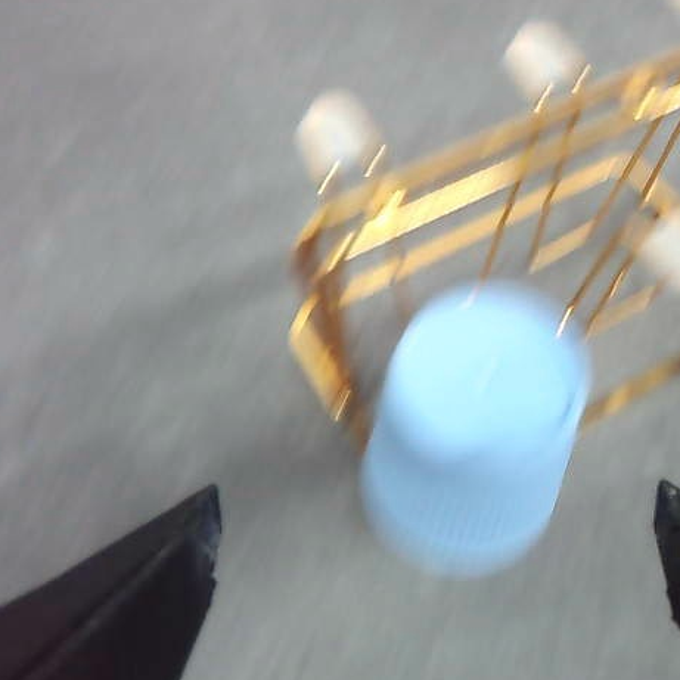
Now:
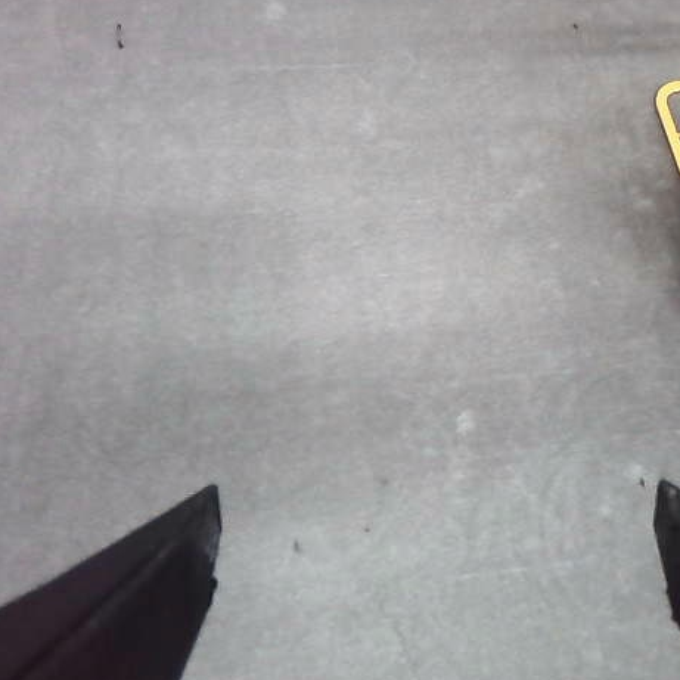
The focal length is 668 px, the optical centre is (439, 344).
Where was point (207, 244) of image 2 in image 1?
out of view
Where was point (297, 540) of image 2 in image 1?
out of view
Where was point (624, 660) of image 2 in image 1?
out of view
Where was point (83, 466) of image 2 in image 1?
out of view
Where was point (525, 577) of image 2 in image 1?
out of view
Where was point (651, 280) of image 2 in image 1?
[334, 520]
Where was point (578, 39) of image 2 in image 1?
[206, 291]
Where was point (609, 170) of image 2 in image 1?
[267, 418]
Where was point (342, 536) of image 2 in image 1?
out of view
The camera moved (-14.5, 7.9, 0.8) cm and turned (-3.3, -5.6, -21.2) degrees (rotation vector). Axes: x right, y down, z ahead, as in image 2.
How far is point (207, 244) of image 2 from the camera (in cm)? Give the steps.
In image 1: out of view, so can't triangulate
Depth by eye ≈ 30.6 cm
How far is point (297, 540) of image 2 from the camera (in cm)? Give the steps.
In image 1: out of view, so can't triangulate
Depth by eye ≈ 27.0 cm
